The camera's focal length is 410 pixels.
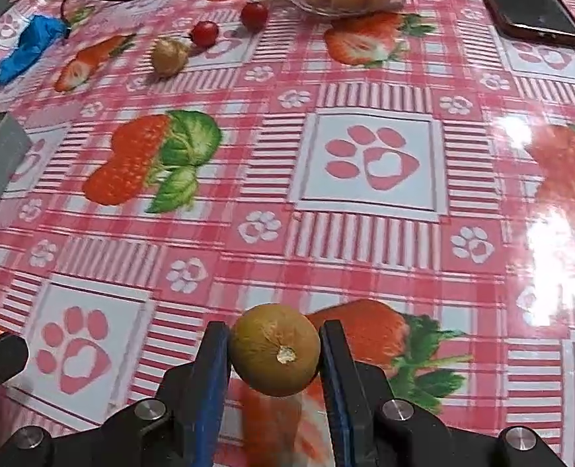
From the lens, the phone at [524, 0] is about 26 centimetres away.
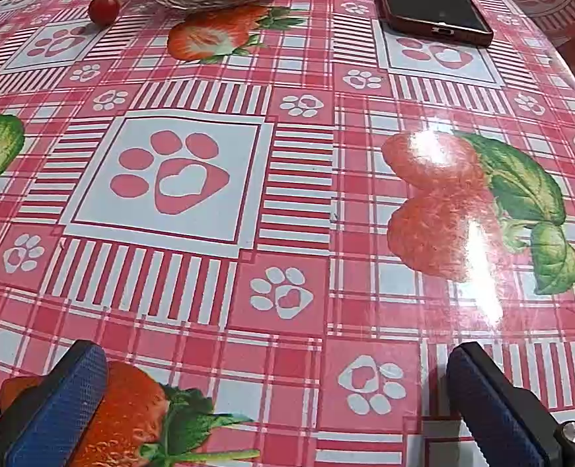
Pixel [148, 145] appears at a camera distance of 16 centimetres.
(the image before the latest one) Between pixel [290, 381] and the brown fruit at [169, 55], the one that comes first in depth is pixel [290, 381].
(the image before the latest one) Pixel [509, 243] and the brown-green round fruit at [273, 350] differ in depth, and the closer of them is the brown-green round fruit at [273, 350].
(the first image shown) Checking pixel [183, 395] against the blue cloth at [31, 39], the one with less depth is pixel [183, 395].
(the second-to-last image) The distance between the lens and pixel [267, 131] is 22 centimetres.
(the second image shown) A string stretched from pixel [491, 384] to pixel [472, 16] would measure 25 centimetres.
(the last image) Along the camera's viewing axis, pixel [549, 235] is 14 centimetres out.
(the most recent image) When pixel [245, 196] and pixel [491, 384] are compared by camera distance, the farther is pixel [245, 196].
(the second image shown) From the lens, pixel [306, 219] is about 14 centimetres away.
